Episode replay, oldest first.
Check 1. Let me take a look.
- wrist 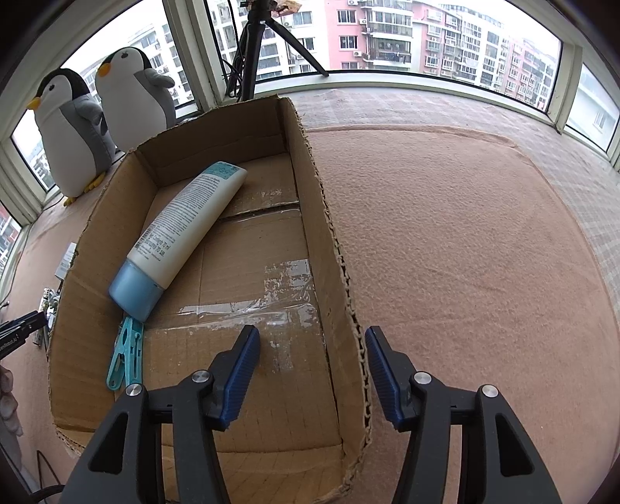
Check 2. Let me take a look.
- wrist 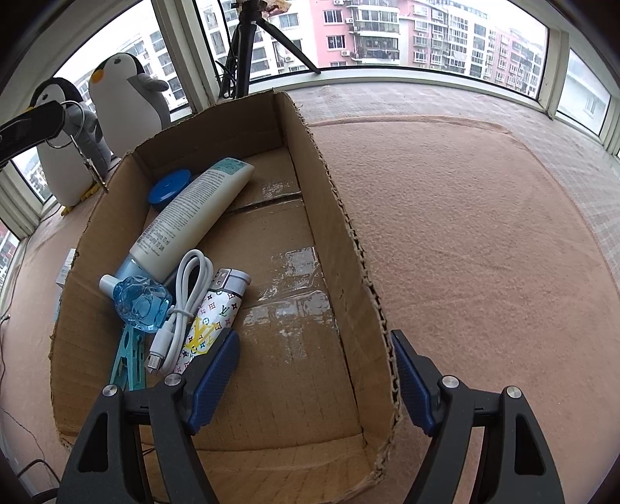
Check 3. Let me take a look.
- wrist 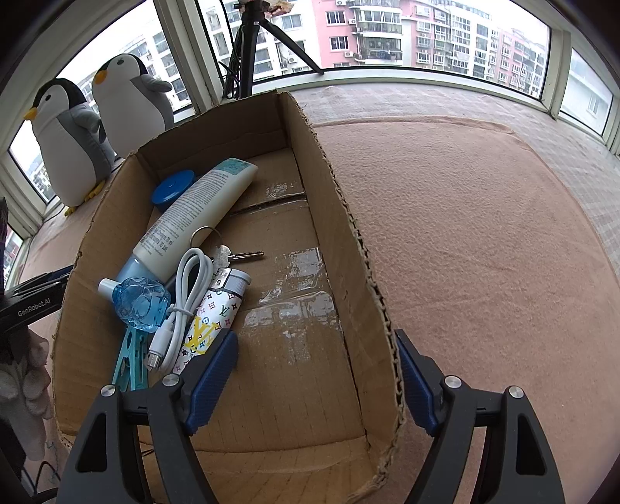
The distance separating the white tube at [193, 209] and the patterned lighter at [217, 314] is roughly 7.6cm.
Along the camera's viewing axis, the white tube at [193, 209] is 14.5cm out.
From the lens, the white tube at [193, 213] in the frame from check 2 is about 14.4cm away.
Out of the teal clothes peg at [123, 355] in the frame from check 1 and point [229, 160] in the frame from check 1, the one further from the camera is point [229, 160] in the frame from check 1.
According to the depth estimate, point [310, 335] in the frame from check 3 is 11.7cm from the camera.
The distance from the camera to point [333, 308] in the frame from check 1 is 9.2cm.
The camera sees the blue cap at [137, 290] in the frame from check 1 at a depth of 12.4cm.
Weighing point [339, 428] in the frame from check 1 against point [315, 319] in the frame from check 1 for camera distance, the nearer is point [339, 428] in the frame from check 1.
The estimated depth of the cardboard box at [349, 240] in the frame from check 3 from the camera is 8.1cm.
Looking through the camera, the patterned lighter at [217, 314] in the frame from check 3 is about 11.5cm away.
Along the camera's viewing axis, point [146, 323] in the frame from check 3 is 10.5cm out.
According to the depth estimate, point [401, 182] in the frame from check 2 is 17.5cm from the camera.
